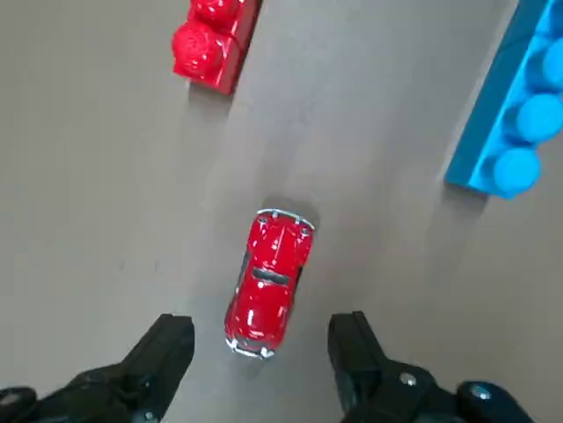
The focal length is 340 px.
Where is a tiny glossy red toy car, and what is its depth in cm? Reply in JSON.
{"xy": [280, 237], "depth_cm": 23.0}
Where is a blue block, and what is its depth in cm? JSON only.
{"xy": [516, 115], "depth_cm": 19.5}
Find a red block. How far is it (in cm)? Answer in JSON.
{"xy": [209, 44], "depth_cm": 19.4}
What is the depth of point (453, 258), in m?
0.260
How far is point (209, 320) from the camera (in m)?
0.275
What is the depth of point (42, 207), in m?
0.263
